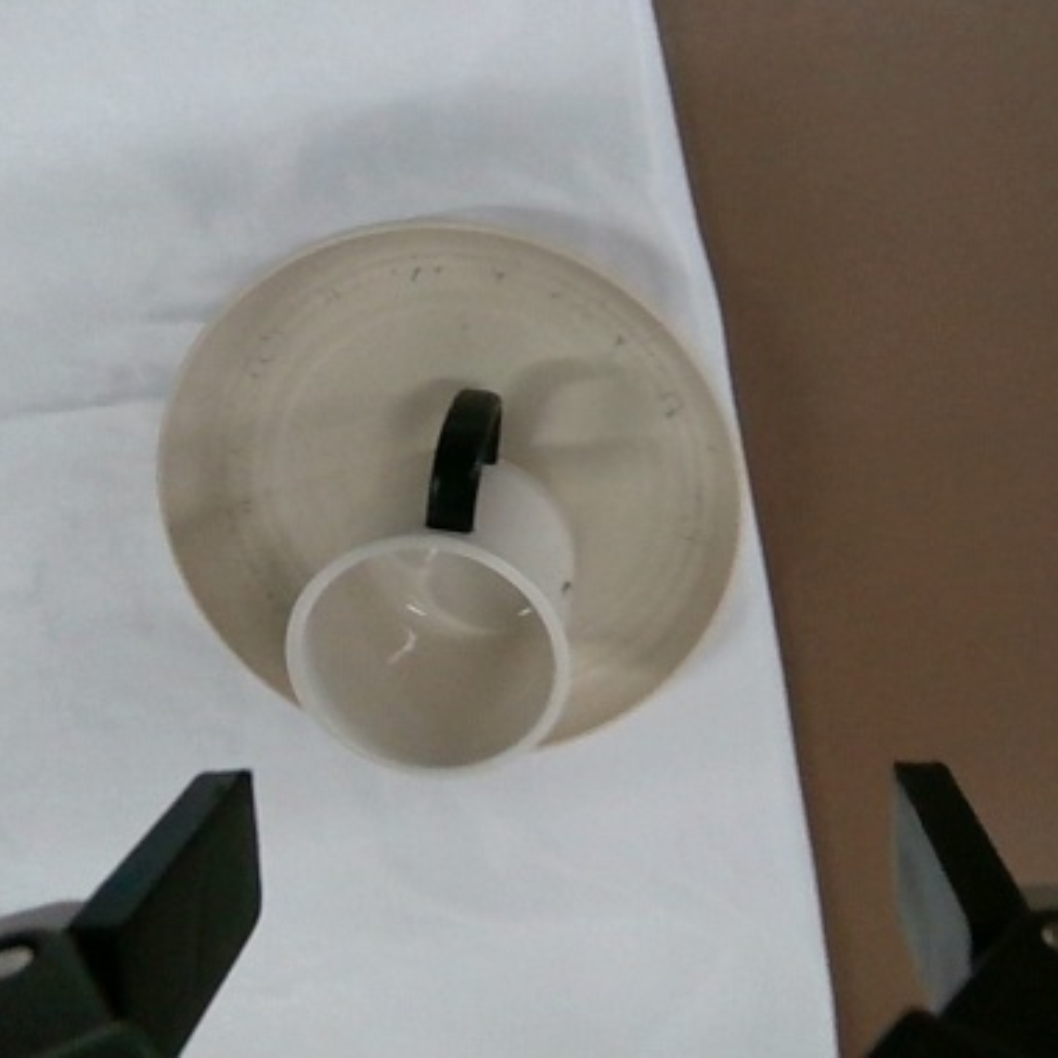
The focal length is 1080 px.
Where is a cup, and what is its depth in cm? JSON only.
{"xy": [427, 641], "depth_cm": 44.8}
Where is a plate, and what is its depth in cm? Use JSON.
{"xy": [310, 402], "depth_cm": 42.2}
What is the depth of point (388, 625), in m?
0.440
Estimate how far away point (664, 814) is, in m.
0.490
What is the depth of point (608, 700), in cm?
45.7
